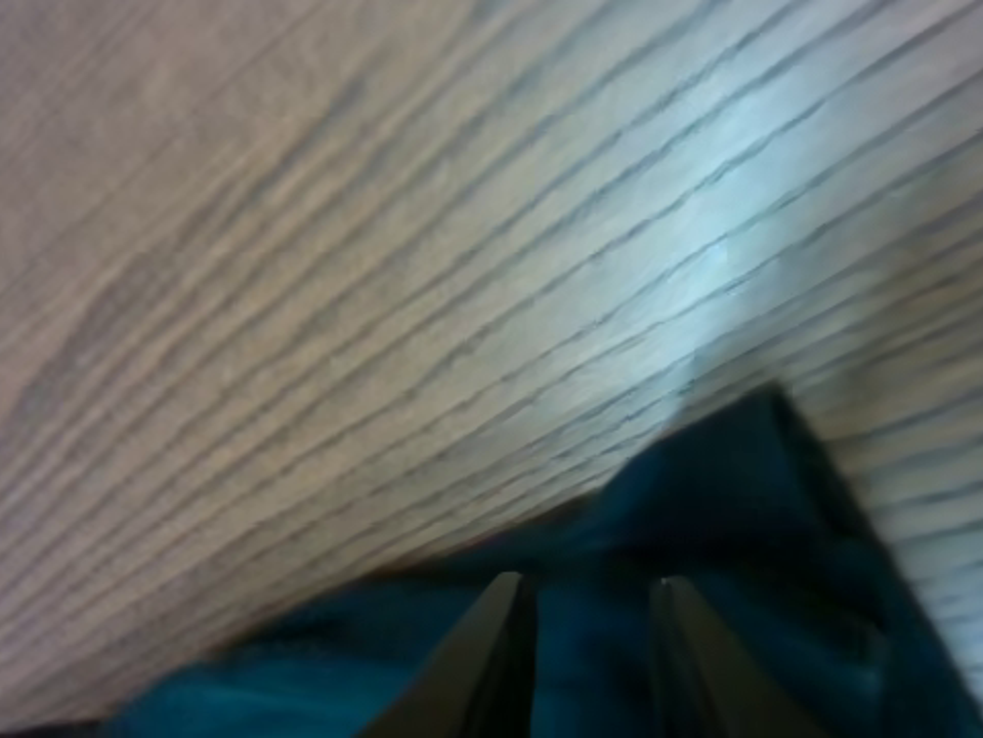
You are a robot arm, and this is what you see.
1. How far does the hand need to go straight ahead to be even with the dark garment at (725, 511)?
approximately 5.1 cm
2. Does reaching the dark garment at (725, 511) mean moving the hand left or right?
right
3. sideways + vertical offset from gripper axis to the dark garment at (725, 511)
3.0 cm right, 2.1 cm down
